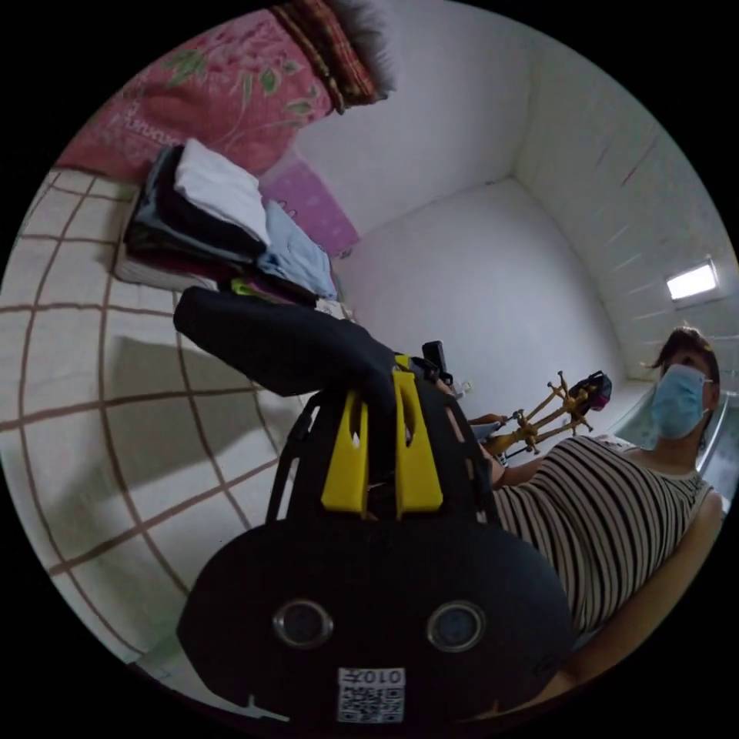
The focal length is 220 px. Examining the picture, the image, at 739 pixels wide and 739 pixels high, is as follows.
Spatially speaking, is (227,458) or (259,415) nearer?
(227,458)

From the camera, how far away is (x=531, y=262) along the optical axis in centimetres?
185.2

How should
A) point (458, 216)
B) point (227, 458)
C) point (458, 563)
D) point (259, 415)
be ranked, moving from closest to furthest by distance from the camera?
point (458, 563) → point (227, 458) → point (259, 415) → point (458, 216)

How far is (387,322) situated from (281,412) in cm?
186.6

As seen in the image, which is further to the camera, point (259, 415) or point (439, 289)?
point (439, 289)

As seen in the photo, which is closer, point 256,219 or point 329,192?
point 256,219

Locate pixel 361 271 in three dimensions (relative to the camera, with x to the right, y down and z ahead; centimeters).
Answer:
(-14.6, -126.8, 244.4)

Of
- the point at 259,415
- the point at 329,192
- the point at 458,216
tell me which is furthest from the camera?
the point at 458,216

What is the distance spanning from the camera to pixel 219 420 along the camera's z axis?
0.52m

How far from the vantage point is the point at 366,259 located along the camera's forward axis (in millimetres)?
2411

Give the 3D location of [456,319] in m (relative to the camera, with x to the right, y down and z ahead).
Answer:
(0.900, -0.603, 2.183)

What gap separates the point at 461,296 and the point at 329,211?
5.364 feet

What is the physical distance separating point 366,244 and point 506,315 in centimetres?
184.9

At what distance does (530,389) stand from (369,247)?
2.50 meters

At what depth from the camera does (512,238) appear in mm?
1879

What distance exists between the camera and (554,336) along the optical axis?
1863 mm

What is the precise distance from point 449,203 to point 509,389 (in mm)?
2314

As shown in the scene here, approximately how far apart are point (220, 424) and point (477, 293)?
8.008ft

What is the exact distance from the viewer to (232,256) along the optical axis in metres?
0.54

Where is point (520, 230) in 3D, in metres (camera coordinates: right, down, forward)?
(1.736, -1.710, 1.834)

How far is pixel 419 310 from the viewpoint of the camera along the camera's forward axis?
2.29 metres

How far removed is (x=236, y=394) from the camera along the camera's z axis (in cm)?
62.1

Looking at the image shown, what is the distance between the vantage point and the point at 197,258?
452 millimetres
